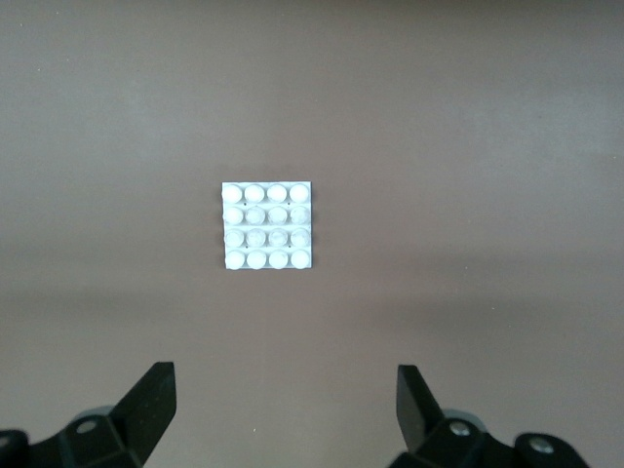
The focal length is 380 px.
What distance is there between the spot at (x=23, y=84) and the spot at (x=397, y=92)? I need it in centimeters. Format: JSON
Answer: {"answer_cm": 52.4}
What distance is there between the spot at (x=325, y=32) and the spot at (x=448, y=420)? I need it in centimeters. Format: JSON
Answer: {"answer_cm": 52.4}
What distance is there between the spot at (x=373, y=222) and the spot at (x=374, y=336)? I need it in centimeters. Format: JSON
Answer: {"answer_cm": 17.9}
